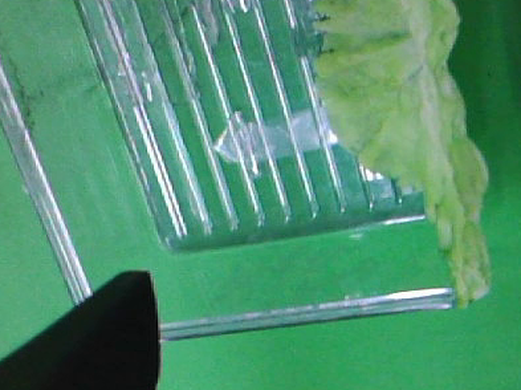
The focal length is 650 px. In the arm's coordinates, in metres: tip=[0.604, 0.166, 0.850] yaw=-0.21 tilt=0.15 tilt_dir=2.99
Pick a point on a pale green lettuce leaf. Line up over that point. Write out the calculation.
Pale green lettuce leaf: at (389, 90)
Where the gripper would land: (387, 120)
Error right in the picture ≈ 0.000 m
Error up in the picture ≈ 0.011 m
Picture right, in the arm's axes = (cos(yaw), sin(yaw)) = (cos(-0.21), sin(-0.21)) = (0.978, -0.208)
Picture up, in the arm's axes = (-sin(yaw), cos(yaw)) = (0.208, 0.978)
Move = error right × picture right + error up × picture up = 0.000 × (0.978, -0.208) + 0.011 × (0.208, 0.978) = (0.002, 0.011) m
New position = tip + move = (0.604, 0.166) + (0.002, 0.011) = (0.606, 0.177) m
Length of the move = √(0.002² + 0.011²) = 0.011 m
Lined up before the move (within 0.02 m)? 0.011 < 0.02, so yes
